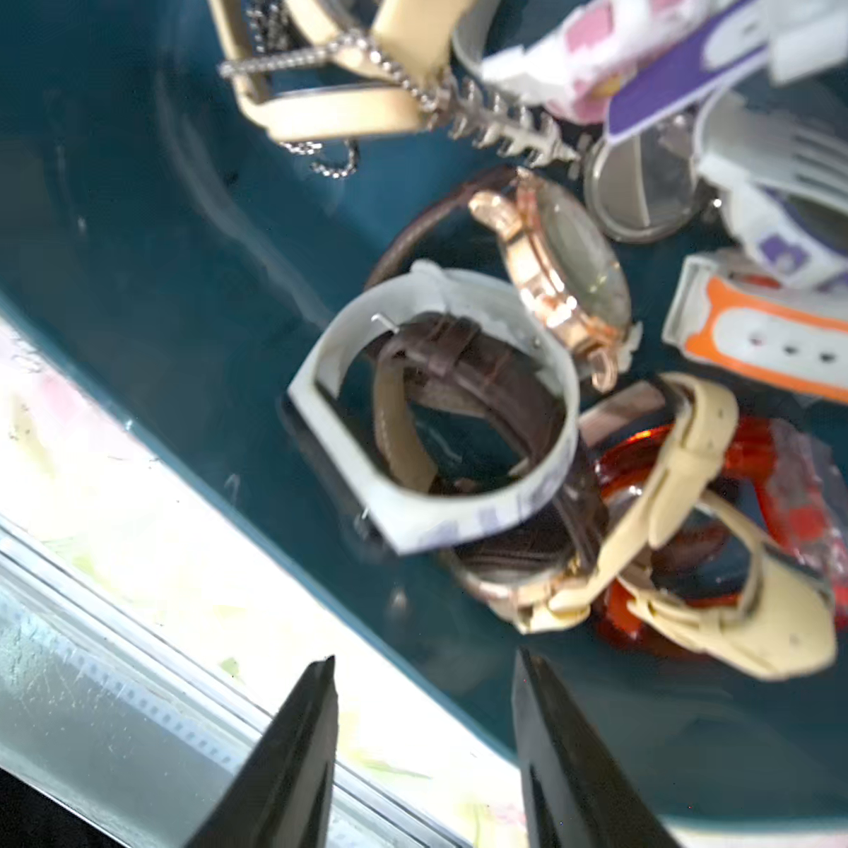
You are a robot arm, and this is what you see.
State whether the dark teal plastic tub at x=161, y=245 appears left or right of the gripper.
In this image, the dark teal plastic tub at x=161, y=245 sits on the gripper's left.
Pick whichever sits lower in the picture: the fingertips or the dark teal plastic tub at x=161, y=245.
In the picture, the fingertips appear lower than the dark teal plastic tub at x=161, y=245.
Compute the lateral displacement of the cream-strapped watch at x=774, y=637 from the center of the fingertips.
Centering the tool tip on the cream-strapped watch at x=774, y=637 calls for a sideways translation of 6.5cm right.
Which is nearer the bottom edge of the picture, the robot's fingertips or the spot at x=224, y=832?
The spot at x=224, y=832 is nearer the bottom of the picture than the robot's fingertips.
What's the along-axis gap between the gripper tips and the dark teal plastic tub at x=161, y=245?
Along the tool axis, the dark teal plastic tub at x=161, y=245 sits beyond the tool tip by 7.1cm.
